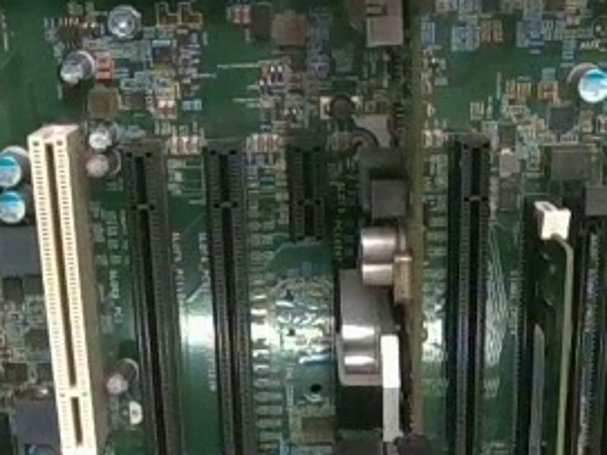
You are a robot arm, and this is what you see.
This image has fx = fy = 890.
Estimate how far the surface at (274, 70) lies from the gpu at (379, 326) in the physical scene.
=> Approx. 7.6 centimetres
I'm checking: the gpu at (379, 326) further than 30 centimetres from the camera? (Y/N)
=> N
Checking: how far is the mobo at (283, 99) from my camera right now?
=> Approx. 21.8 centimetres
How far away does the surface at (464, 254) sit from the point where this was shot?
=> Approx. 22.6 centimetres
What's the range from the camera to the surface at (594, 39)?
=> Approx. 21.4 centimetres
Camera-to-surface at (115, 84) range?
=> Approx. 21.8 centimetres
